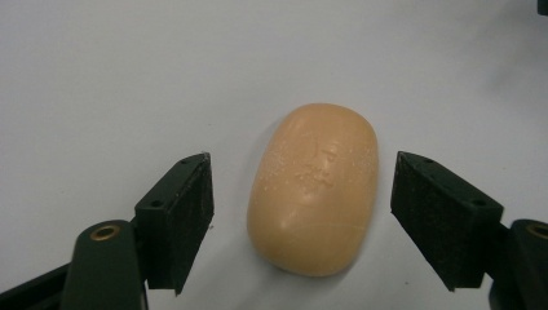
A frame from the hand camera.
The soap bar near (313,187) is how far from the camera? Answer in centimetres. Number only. 12.7
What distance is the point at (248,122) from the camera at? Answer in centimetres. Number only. 17.8
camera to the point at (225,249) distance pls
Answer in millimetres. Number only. 138
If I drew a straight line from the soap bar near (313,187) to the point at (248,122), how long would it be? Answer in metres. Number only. 0.071
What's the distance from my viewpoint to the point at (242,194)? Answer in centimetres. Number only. 15.3
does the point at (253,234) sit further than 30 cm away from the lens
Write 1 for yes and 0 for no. 0
